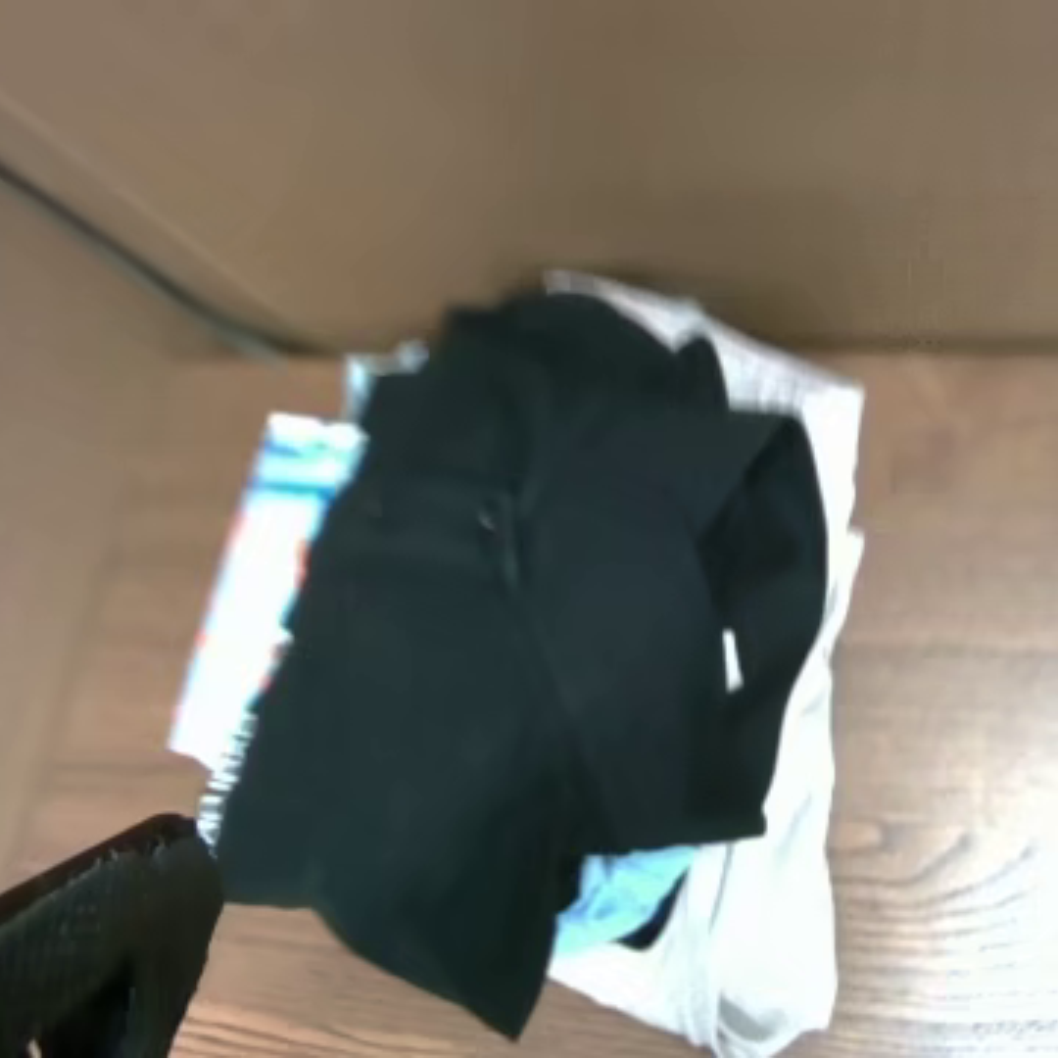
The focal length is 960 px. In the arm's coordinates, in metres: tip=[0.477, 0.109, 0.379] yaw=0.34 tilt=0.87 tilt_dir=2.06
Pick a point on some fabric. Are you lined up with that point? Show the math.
Fabric: at (733, 980)
Where the gripper would land, going straight down: (804, 919)
Offset right in the image: about -0.032 m
Offset up in the image: about -0.024 m
Image right, in the arm's axes = (cos(yaw), sin(yaw)) = (cos(0.34), sin(0.34)) = (0.943, 0.333)
Image up, in the arm's axes = (-sin(yaw), cos(yaw)) = (-0.333, 0.943)
Move = offset right * image right + offset up * image up = -0.032 * (0.943, 0.333) + (-0.024) * (-0.333, 0.943) = (-0.022, -0.033) m
New position = tip + move = (0.477, 0.109) + (-0.022, -0.033) = (0.455, 0.076) m
Length of the move = sqrt((-0.022)^2 + (-0.033)^2) = 0.040 m
Lined up (within 0.02 m)? 0.040 >= 0.02, so no
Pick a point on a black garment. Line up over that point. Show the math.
Black garment: at (577, 524)
Where the gripper would land, going straight down: (804, 919)
Offset right in the image: about -0.064 m
Offset up in the image: about 0.122 m
Image right, in the arm's axes = (cos(yaw), sin(yaw)) = (cos(0.34), sin(0.34)) = (0.943, 0.333)
Image up, in the arm's axes = (-sin(yaw), cos(yaw)) = (-0.333, 0.943)
Move = offset right * image right + offset up * image up = -0.064 * (0.943, 0.333) + 0.122 * (-0.333, 0.943) = (-0.101, 0.094) m
New position = tip + move = (0.477, 0.109) + (-0.101, 0.094) = (0.376, 0.203) m
Length of the move = sqrt((-0.101)^2 + 0.094^2) = 0.138 m
Lined up already (within 0.02 m)? 0.138 >= 0.02, so no
